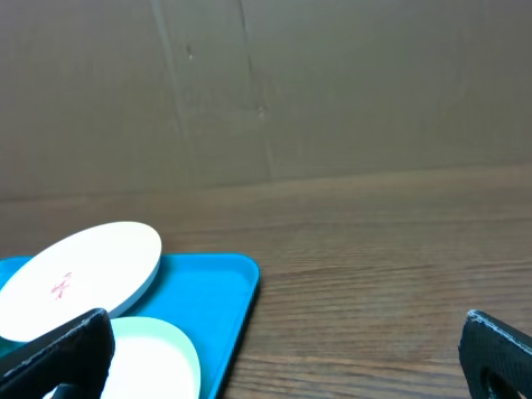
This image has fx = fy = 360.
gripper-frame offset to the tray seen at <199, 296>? 9.2 cm to the left, 18.8 cm down and 23.6 cm forward.
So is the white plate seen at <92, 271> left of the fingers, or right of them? Left.
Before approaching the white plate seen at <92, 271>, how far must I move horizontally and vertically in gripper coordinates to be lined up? 23.8 cm to the left and 19.8 cm down.
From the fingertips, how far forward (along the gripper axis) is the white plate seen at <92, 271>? Approx. 29.2 cm.
